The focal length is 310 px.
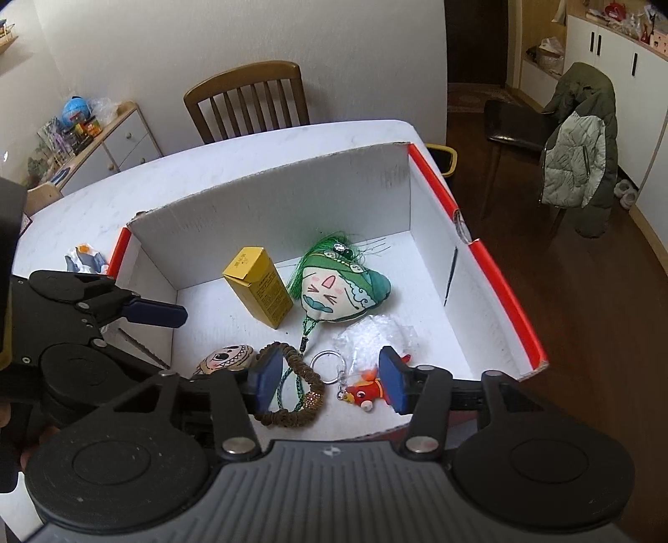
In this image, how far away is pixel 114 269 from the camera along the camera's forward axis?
22.2 centimetres

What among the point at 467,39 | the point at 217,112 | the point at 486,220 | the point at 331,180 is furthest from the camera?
the point at 467,39

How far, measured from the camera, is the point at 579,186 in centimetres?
83.8

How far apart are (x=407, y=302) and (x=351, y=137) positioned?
0.320m

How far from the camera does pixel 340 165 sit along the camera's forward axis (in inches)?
10.05

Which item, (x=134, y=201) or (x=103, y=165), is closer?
(x=134, y=201)

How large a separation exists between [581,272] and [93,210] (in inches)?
67.19

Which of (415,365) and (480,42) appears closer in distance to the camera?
(415,365)

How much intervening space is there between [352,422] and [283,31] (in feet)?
3.942

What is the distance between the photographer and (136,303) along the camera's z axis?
186 millimetres

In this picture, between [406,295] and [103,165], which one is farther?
[103,165]

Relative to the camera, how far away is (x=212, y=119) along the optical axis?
1045 millimetres

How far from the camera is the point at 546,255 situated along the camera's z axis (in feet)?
3.722

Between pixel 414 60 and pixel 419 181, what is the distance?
3.454ft

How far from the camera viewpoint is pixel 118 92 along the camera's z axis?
3.101 feet

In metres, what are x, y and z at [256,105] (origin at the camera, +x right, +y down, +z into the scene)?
(-0.276, -0.641, 1.006)

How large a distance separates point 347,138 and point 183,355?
1.309ft

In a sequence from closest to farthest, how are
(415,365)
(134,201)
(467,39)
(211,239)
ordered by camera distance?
(415,365) < (211,239) < (134,201) < (467,39)

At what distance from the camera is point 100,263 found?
38.3 centimetres

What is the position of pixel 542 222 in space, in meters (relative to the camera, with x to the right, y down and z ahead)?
(1.027, -0.276, 1.246)

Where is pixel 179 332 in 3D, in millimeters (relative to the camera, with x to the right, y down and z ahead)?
(-159, 56, 297)

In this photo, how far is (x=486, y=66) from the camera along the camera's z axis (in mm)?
2088

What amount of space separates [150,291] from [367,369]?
22.0 cm
